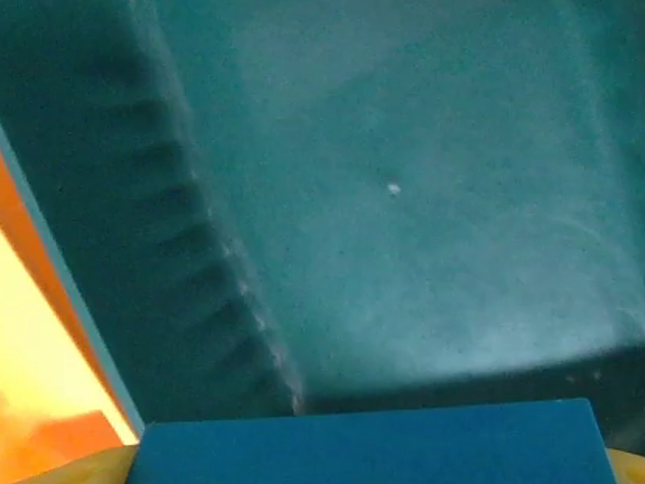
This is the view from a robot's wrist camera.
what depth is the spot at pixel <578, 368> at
190mm.
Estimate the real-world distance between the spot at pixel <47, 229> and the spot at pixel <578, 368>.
167mm.
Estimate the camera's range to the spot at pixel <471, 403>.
210mm.
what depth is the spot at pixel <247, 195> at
219mm.
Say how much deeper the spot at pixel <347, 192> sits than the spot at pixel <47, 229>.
27mm.
